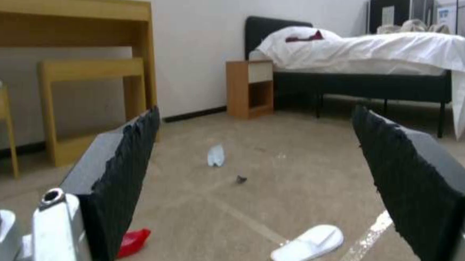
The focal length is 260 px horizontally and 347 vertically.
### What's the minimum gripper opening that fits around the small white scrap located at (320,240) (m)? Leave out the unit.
0.084

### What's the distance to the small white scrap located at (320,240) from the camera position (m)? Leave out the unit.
0.832

